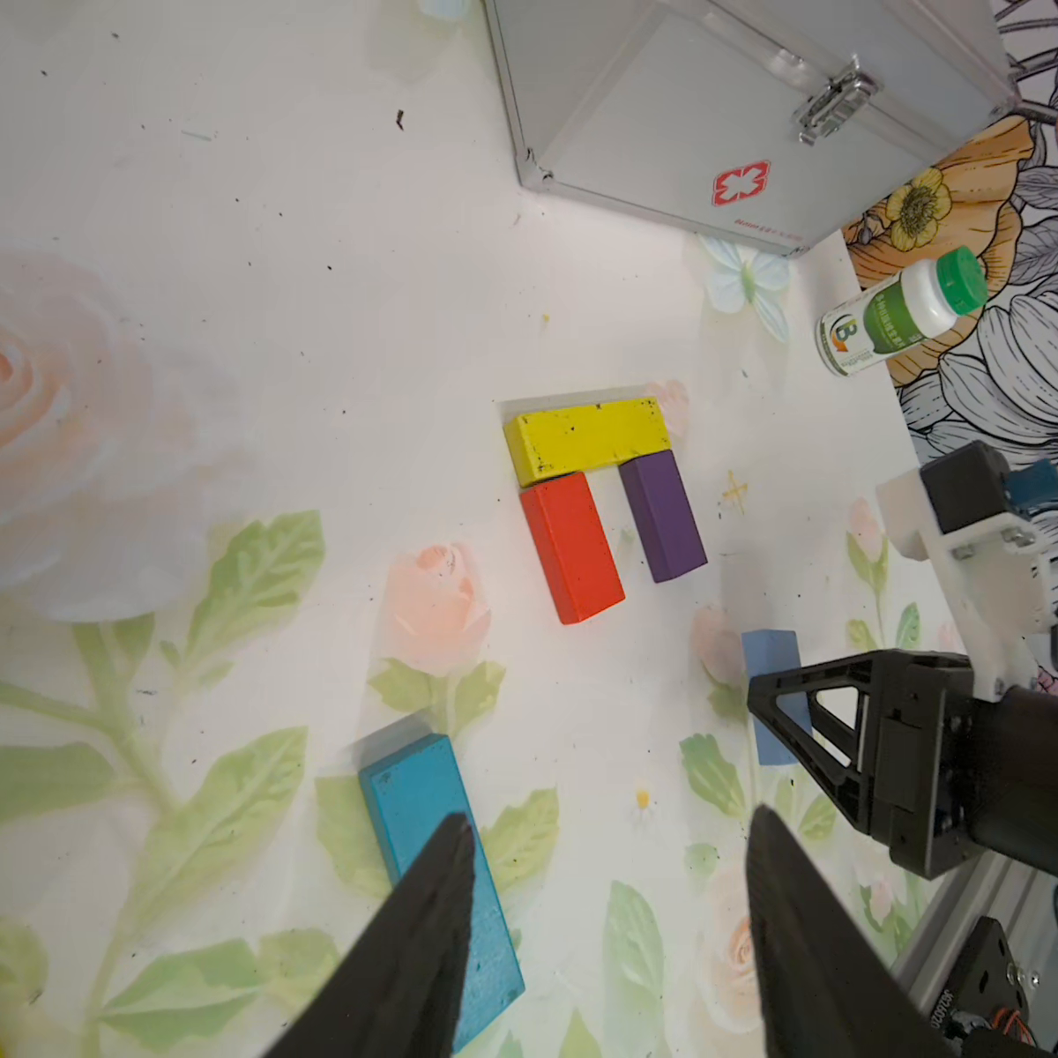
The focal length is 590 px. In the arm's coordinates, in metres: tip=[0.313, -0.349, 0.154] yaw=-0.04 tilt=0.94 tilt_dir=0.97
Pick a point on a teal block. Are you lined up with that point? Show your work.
Teal block: at (421, 806)
Spot straight below the gripper: (377, 768)
Error right in the image ≈ 0.016 m
Error up in the image ≈ -0.013 m
Image right, in the arm's axes = (cos(yaw), sin(yaw)) = (cos(-0.04), sin(-0.04)) = (0.999, -0.040)
Image up, in the arm's axes = (-sin(yaw), cos(yaw)) = (0.040, 0.999)
Move = error right × image right + error up × image up = 0.016 × (0.999, -0.040) + (-0.013) × (0.040, 0.999) = (0.015, -0.014) m
Goal = tip + move = (0.313, -0.349) + (0.015, -0.014) = (0.328, -0.363) m
Length of the move = √(0.015² + (-0.014)²) = 0.021 m
Lined up (within 0.02 m)? 0.021 ≥ 0.02, so no
